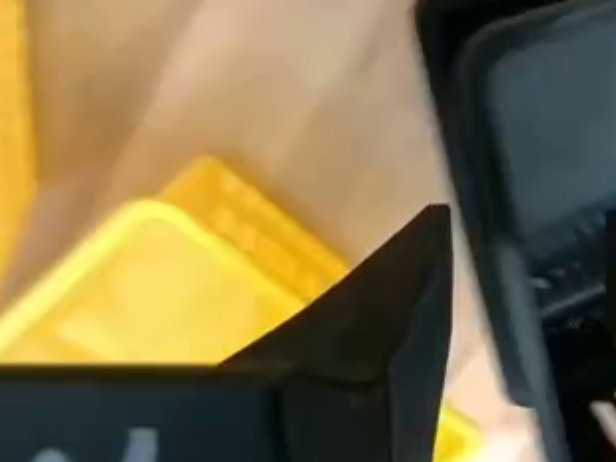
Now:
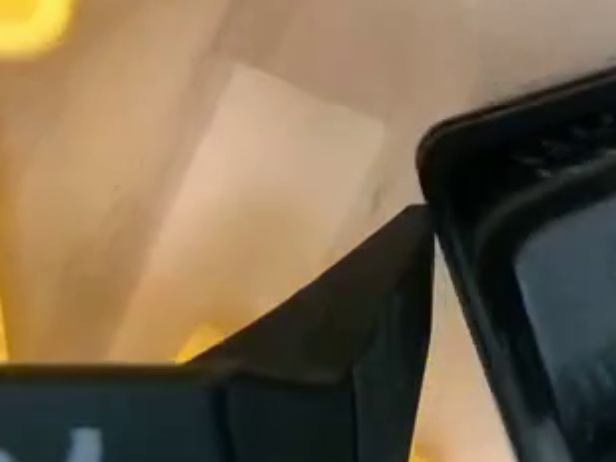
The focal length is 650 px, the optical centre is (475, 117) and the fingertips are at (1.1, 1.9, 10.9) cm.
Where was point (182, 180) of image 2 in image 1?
[193, 17]
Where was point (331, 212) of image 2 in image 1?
[326, 68]
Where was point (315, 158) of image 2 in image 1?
[316, 13]
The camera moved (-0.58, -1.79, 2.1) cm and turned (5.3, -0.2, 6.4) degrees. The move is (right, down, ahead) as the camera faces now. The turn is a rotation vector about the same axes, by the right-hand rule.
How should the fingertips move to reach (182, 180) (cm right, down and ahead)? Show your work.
Match in image 1: (193, 17)
Lens distortion: small
Without the rotation = (193, 17) rotated by (-5.3, 0.2, -6.4) degrees = (192, 109)
Disparity in y = 109 - 180 = -71 px
Pixels from centre = 109 - 117 = -8 px
Depth = (focal length * move down - pixels from centre * move ahead) / disparity = (650 * (-1.79) - (-8) * 2.1) / (-71) = (-1163.5 - (-16.8)) / (-71) = -1146.7 / (-71) = 16.2 cm
Right of the camera = (x - centre x) * depth / focal length = (182 - 475) * 16.2 / 650 = -7.3 cm
Down from the camera = (y - centre y) * depth / focal length = (180 - 117) * 16.2 / 650 = 1.6 cm
Offset = (right, down, depth) - fingertips = (-7.3, 1.6, 16.2) - (1.1, 1.9, 10.9) = (-8.4, -0.3, 5.3) cm
Is that point where the fingertips would close? no
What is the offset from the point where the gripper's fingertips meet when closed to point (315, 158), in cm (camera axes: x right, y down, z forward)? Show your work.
Match in image 1: (316, 13)
Lens distortion: small
Without the rotation = (316, 13) rotated by (-5.3, 0.2, -6.4) degrees = (313, 92)
Disparity in y = 92 - 158 = -66 px
Pixels from centre = 92 - 117 = -25 px
Depth = (focal length * move down - pixels from centre * move ahead) / disparity = (650 * (-1.79) - (-25) * 2.1) / (-66) = (-1163.5 - (-52.5)) / (-66) = -1111 / (-66) = 16.8 cm
Right of the camera = (x - centre x) * depth / focal length = (315 - 475) * 16.8 / 650 = -4.1 cm
Down from the camera = (y - centre y) * depth / focal length = (158 - 117) * 16.8 / 650 = 1.1 cm
Offset = (right, down, depth) - fingertips = (-4.1, 1.1, 16.8) - (1.1, 1.9, 10.9) = (-5.2, -0.8, 5.9) cm
Is that point where the fingertips would close? no
